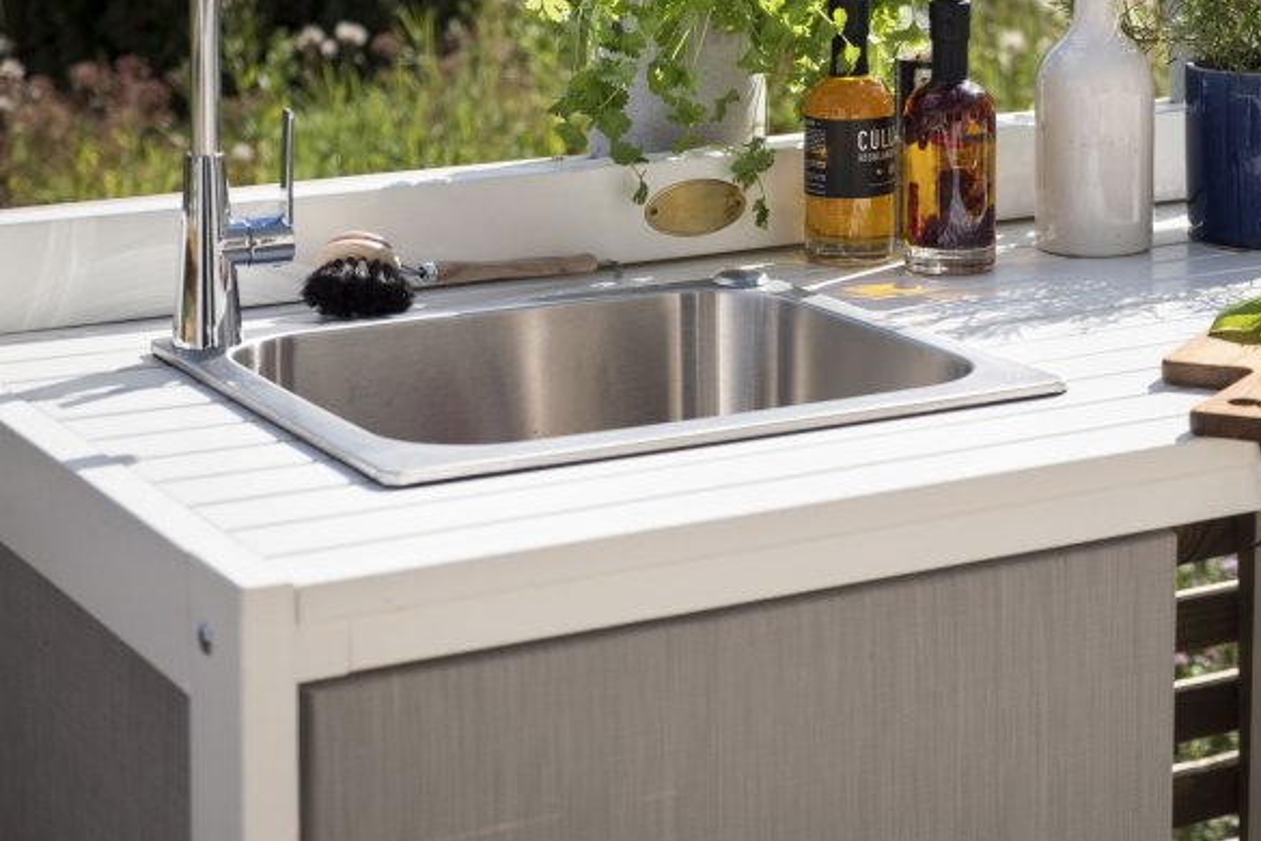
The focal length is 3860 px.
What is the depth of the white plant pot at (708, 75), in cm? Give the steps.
Edges: (588, 134), (767, 112)
Actual size across the line of sight ~ 16.8 cm
Size in pixels = sqrt((767 - 588)**2 + (134 - 112)**2) = 180 px
Distance = focal length * actual size / size in pixels = 3860 * 16.8 / 180 = 360.3 cm
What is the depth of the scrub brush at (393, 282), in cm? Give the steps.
Edges: (312, 269), (610, 267)
Actual size across the line of sight ~ 24.6 cm
Size in pixels = sqrt((610 - 312)**2 + (269 - 267)**2) = 298 px
Distance = focal length * actual size / size in pixels = 3860 * 24.6 / 298 = 318.6 cm
